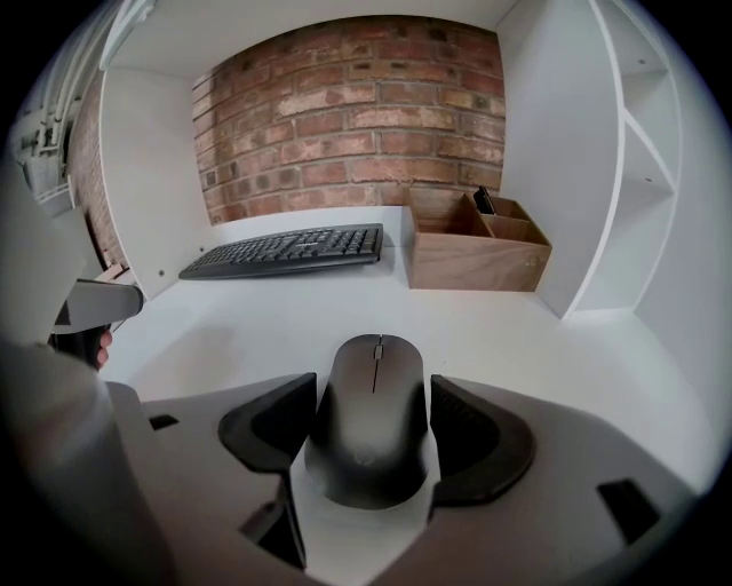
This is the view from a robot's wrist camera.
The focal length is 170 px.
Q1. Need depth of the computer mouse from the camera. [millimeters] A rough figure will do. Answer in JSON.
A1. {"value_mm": 79}

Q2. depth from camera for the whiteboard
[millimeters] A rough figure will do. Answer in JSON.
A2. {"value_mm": null}

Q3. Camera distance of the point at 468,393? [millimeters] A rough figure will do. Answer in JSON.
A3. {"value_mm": 61}

